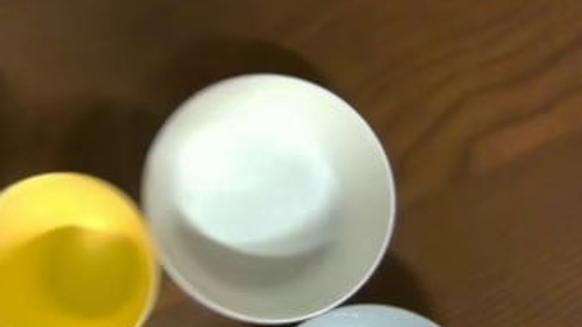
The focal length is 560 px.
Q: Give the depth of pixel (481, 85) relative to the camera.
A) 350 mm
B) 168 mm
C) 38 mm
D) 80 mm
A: A
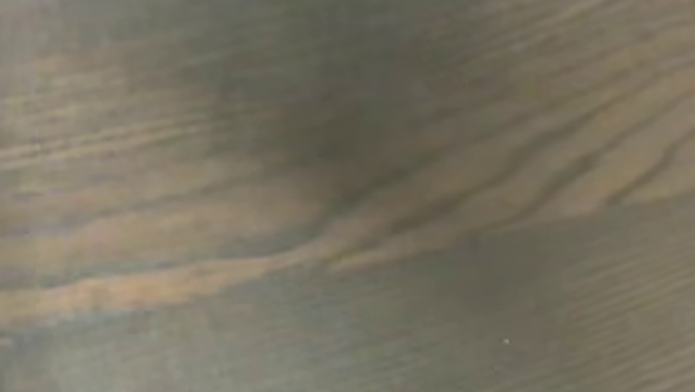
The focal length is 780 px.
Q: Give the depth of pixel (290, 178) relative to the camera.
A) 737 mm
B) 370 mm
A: B
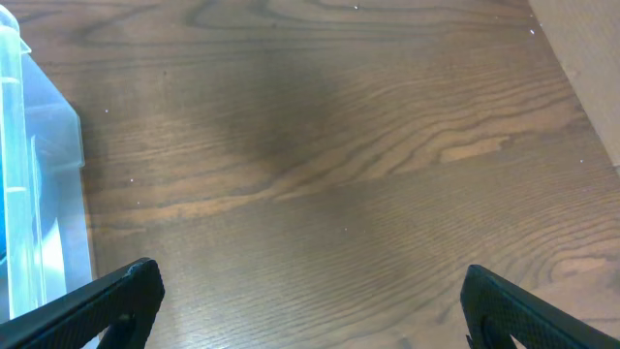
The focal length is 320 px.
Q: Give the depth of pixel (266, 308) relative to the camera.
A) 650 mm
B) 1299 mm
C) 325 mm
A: C
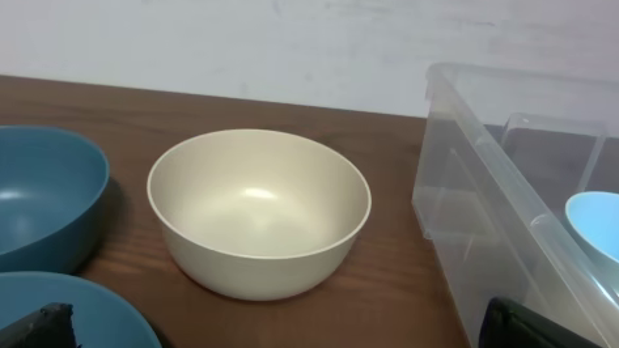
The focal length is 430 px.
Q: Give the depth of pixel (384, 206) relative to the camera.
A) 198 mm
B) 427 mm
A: B
